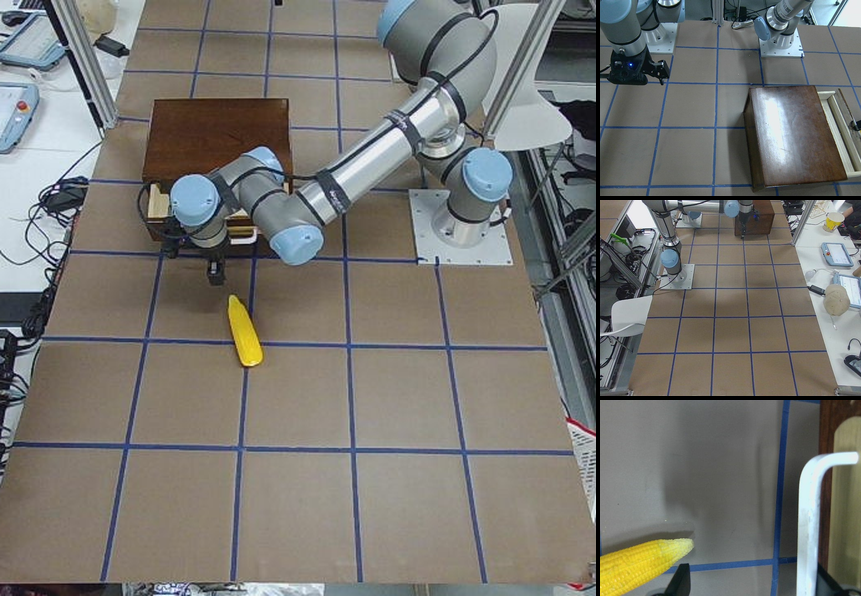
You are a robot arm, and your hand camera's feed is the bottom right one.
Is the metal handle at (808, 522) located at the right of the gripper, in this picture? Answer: yes
